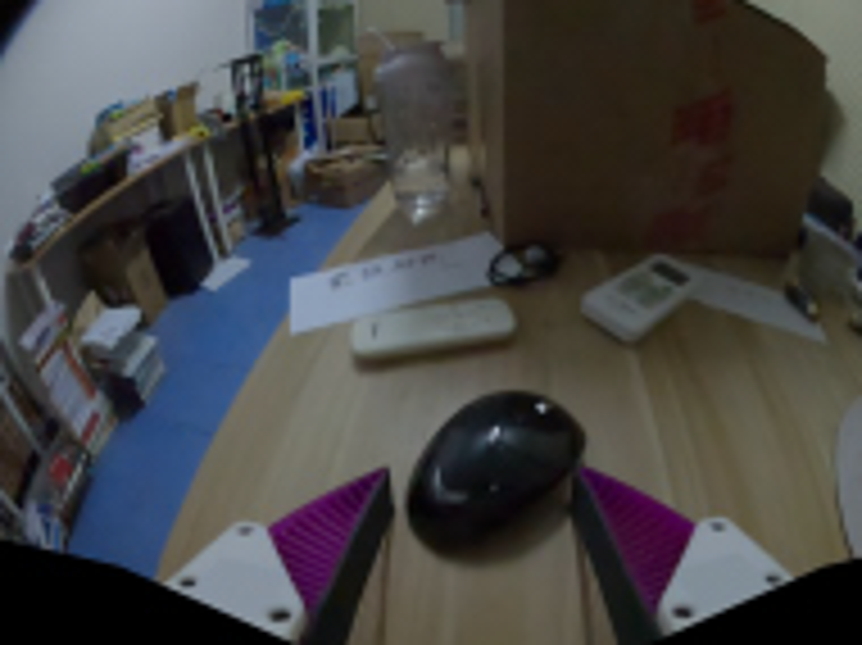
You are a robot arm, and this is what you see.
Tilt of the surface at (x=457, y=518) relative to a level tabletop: 55°
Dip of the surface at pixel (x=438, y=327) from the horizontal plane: 1°
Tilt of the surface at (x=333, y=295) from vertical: 88°
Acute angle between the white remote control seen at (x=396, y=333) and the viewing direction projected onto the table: 88°
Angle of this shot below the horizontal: 38°
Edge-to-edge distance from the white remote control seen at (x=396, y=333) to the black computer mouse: 3.4 inches
